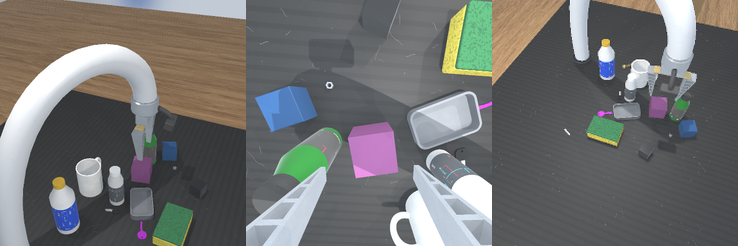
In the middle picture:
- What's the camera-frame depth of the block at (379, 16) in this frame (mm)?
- 155 millimetres
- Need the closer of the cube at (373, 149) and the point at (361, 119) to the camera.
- the cube at (373, 149)
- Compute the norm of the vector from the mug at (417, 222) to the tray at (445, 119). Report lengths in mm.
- 165 millimetres
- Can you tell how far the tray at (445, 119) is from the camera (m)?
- 0.213 metres
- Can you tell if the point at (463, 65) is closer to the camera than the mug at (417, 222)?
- yes
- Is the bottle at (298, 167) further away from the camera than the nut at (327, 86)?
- no
